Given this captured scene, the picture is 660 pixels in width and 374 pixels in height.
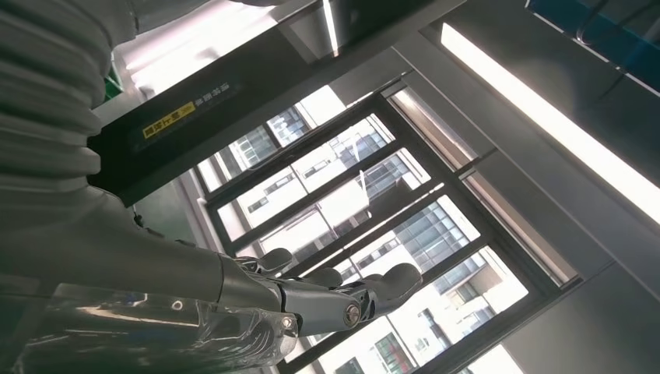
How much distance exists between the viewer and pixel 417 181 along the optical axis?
10.547 feet

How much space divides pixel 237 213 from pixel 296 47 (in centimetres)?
317.7

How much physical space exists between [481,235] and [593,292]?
0.848 meters

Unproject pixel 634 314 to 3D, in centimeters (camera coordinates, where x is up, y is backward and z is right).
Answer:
(-85.5, -231.4, 213.0)

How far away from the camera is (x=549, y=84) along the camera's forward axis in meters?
2.453

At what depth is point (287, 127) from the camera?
3.704m

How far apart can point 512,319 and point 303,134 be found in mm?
2515

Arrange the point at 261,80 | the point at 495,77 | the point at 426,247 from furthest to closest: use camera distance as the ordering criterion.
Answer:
the point at 426,247 → the point at 495,77 → the point at 261,80

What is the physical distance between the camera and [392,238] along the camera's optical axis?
122.55 inches

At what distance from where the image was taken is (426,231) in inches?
119.99

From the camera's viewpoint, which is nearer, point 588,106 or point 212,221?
point 588,106

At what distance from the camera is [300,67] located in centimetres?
52.1

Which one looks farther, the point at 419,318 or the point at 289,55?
the point at 419,318

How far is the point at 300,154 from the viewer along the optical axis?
3.578 m

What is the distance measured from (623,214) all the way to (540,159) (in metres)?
0.646

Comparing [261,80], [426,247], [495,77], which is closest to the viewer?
[261,80]

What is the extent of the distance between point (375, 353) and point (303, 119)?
7.929 ft

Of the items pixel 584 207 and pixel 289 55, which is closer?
pixel 289 55

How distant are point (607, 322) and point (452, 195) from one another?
141.8 cm

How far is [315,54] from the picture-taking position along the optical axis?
524 millimetres

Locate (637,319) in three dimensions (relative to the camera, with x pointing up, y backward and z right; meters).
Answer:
(-0.887, -2.300, 2.132)

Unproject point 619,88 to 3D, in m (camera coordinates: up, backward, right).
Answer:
(0.682, -2.196, 1.921)

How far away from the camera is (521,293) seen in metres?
2.646
